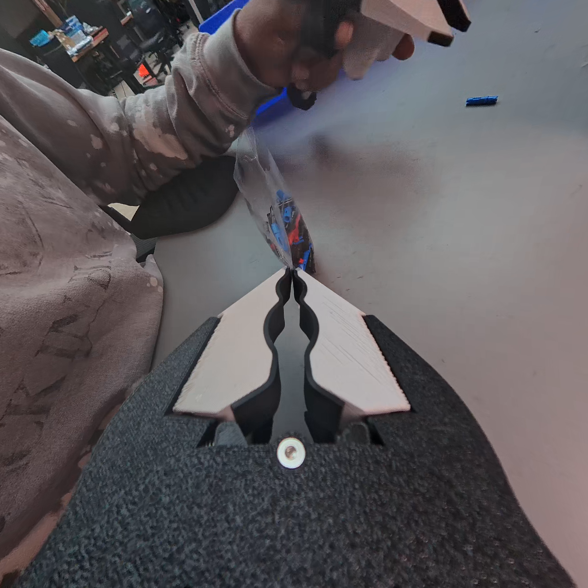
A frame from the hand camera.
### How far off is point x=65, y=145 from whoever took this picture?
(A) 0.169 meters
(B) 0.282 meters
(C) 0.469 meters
B

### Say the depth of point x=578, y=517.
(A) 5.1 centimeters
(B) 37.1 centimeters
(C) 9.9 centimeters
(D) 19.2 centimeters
C

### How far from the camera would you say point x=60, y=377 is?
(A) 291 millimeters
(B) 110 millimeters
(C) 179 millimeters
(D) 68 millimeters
C

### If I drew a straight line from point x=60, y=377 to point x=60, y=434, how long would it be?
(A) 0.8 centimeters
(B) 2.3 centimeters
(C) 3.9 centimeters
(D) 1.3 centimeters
C

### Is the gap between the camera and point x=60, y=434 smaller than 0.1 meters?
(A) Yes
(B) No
B

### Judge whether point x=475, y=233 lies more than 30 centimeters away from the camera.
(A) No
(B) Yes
A

